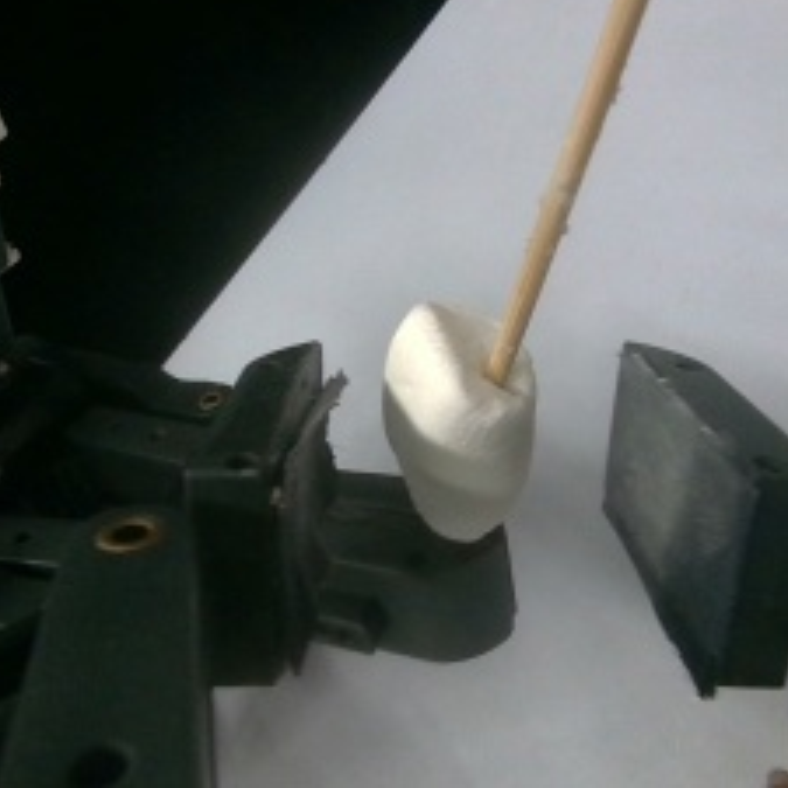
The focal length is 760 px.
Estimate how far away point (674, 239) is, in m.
0.228
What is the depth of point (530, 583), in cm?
20.2
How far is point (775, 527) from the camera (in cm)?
7.1
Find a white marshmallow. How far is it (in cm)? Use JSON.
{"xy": [460, 422], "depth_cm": 10.5}
